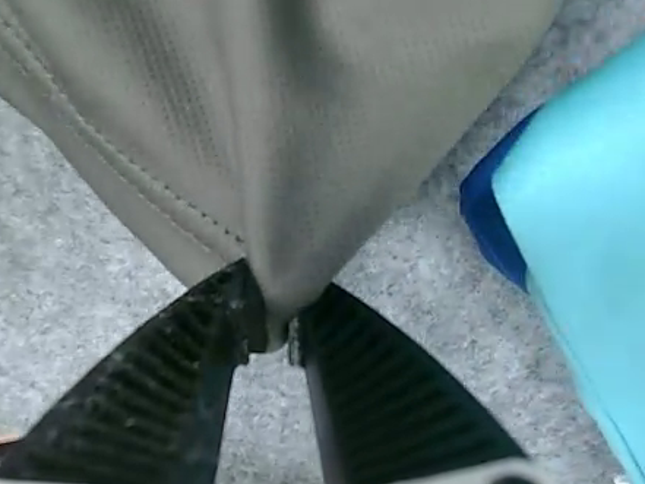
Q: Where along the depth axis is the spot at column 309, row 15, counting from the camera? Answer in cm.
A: 13.5 cm
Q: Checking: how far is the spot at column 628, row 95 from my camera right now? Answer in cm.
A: 10.8 cm
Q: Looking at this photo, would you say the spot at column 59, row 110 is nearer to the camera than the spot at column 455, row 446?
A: no
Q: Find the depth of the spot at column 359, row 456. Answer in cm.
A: 9.0 cm
